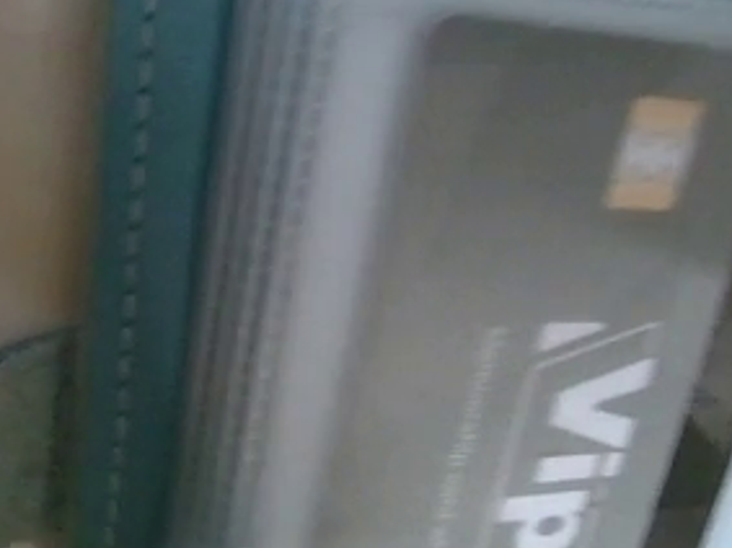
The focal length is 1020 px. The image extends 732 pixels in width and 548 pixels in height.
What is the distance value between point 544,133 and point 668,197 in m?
0.017

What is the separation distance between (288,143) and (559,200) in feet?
0.095

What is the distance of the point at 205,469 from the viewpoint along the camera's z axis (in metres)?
0.094

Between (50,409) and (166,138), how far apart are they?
0.029 m

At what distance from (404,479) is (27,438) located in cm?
3.7

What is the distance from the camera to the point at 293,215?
0.087 metres

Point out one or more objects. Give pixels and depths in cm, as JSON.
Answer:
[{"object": "card holder", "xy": [130, 187], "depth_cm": 8.5}]

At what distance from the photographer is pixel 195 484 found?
9.6 cm

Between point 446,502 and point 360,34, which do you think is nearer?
point 360,34

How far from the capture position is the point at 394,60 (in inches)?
3.36

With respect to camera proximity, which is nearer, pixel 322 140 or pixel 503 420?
pixel 322 140

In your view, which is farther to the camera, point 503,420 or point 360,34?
point 503,420

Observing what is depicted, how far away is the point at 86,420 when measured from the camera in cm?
9.3

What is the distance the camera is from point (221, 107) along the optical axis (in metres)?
0.084

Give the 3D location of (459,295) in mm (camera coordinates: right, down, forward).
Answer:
(9, 2, 98)

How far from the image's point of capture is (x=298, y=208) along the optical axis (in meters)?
0.087

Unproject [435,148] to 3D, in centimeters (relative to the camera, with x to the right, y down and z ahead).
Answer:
(0.6, -1.1, 9.1)

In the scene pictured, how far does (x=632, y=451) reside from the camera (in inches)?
4.63
